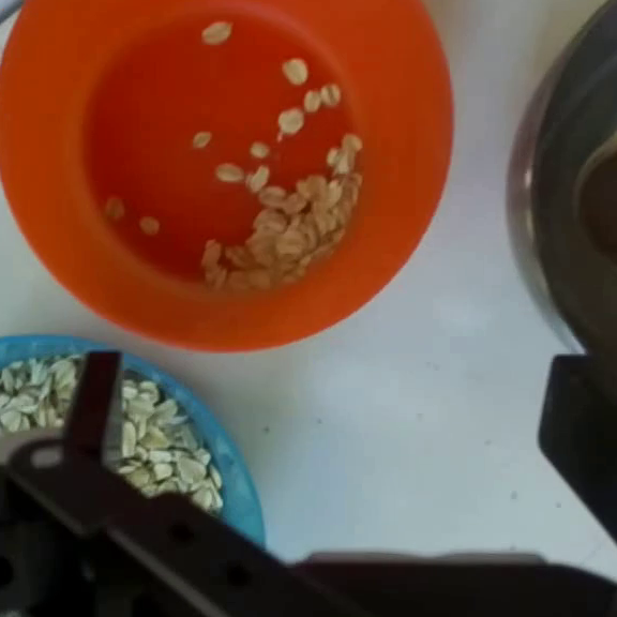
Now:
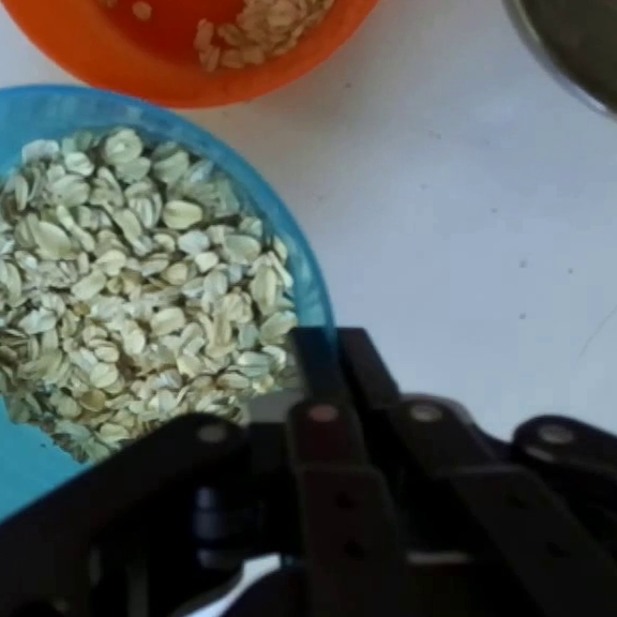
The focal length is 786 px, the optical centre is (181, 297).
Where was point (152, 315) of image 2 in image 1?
hidden
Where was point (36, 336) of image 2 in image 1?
hidden
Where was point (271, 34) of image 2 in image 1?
[279, 261]
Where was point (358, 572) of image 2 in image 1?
on the gripper
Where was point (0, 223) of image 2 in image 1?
hidden
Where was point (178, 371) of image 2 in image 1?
out of view
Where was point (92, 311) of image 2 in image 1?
hidden
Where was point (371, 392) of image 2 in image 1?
on the gripper
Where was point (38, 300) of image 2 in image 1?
hidden
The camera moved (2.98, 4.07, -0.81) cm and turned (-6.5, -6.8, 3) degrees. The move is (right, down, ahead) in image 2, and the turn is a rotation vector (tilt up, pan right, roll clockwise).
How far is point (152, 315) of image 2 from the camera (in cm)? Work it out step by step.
In image 1: hidden, so can't triangulate
Estimated depth ≈ 19.2 cm
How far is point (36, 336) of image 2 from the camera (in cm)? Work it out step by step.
In image 1: hidden, so can't triangulate
Estimated depth ≈ 20.2 cm
